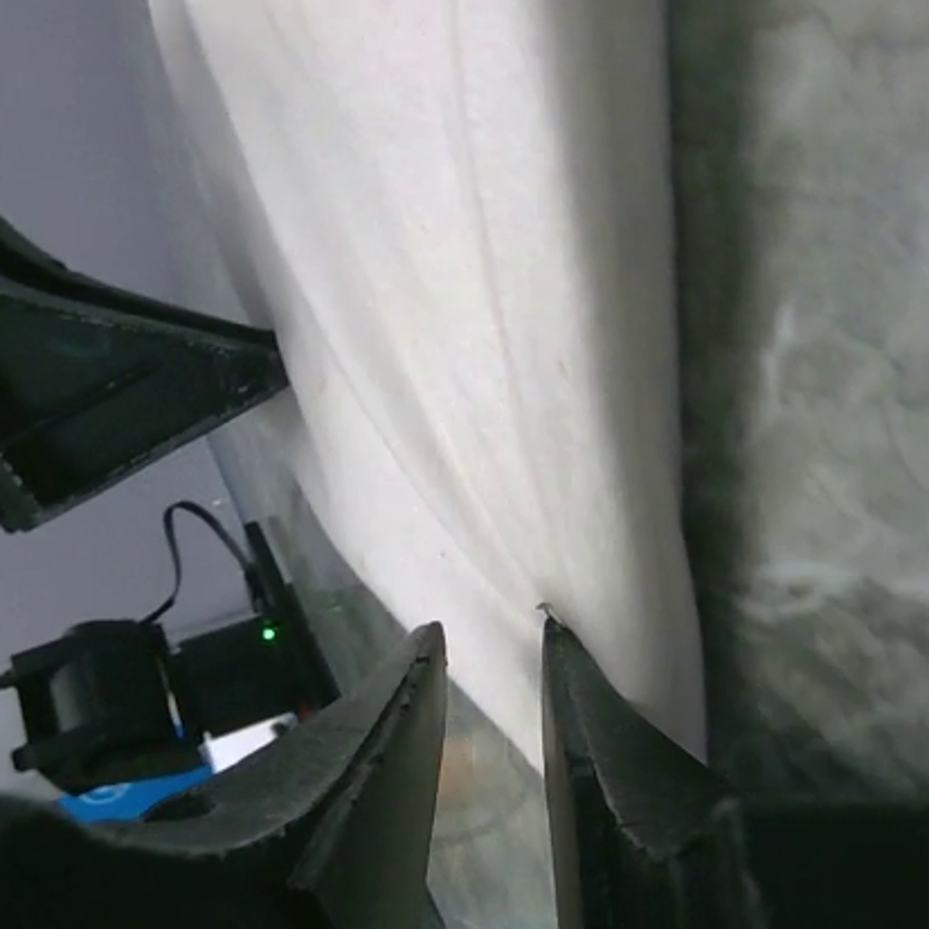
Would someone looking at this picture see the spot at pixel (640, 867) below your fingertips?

Yes.

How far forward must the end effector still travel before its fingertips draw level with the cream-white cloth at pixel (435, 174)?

I'd say 4.9 centimetres.

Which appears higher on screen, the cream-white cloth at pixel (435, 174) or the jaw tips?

In the picture, the cream-white cloth at pixel (435, 174) appears higher than the jaw tips.

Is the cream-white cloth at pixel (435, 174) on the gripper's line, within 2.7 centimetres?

No

